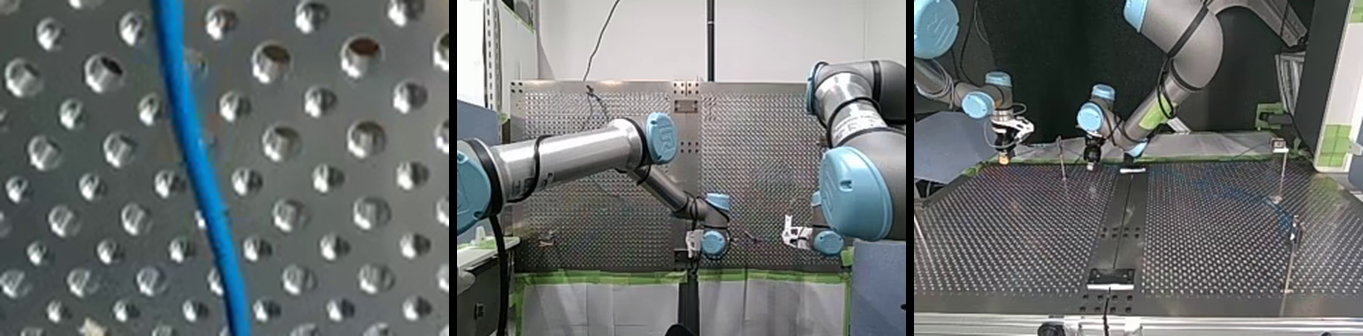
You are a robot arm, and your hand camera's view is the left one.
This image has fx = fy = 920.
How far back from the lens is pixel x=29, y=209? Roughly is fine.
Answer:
243mm
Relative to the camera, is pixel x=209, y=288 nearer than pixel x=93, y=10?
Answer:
Nope
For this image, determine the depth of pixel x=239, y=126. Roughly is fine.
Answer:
220mm
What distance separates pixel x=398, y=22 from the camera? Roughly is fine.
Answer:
201mm
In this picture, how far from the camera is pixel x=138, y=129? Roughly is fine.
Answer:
225mm
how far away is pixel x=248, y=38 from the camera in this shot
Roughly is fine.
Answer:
209mm
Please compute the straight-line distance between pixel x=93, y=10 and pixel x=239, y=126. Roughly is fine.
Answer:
42mm
